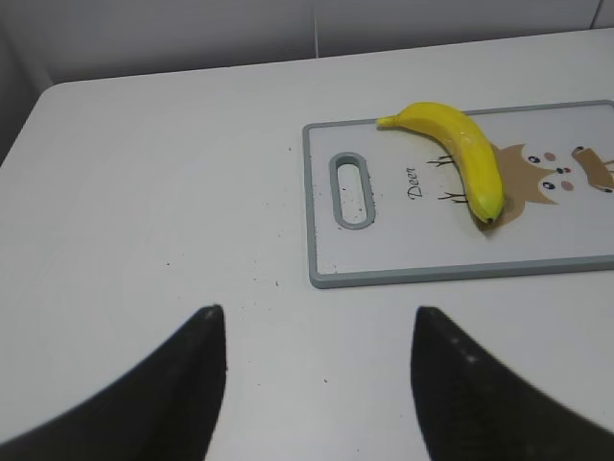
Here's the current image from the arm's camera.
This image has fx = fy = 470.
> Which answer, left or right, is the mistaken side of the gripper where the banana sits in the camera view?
left
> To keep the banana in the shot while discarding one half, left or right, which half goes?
left
